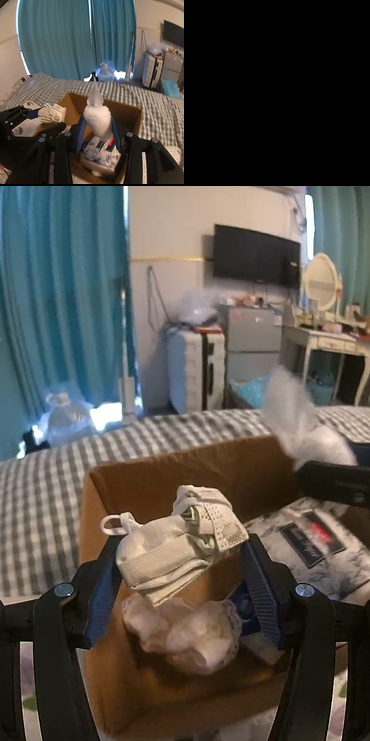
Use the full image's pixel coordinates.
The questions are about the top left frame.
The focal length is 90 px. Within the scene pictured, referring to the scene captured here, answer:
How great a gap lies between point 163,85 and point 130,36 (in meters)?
1.134

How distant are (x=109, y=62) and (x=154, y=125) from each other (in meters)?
1.729

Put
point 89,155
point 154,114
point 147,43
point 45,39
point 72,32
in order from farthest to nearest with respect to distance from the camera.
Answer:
point 147,43, point 72,32, point 45,39, point 154,114, point 89,155

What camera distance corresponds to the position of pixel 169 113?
9.62 inches

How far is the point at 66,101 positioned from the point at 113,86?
0.260 metres

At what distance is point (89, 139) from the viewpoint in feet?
0.769

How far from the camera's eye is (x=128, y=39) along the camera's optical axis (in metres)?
1.415

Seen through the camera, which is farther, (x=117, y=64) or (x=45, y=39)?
(x=117, y=64)

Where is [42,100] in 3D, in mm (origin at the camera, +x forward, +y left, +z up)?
(407, 260, -42)

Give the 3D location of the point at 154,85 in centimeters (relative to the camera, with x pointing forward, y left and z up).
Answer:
(126.1, -109.9, 13.0)

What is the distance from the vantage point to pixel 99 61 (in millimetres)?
1909

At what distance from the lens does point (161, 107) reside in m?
0.272

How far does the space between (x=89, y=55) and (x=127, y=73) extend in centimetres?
85.6

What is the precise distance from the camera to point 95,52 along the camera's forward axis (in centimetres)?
180.4

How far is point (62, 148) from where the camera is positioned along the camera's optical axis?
5.4cm

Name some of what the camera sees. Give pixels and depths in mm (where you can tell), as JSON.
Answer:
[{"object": "water jug", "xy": [106, 73]}, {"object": "suitcase", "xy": [151, 70], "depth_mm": 1174}]

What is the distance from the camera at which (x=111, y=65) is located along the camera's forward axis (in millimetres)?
1704
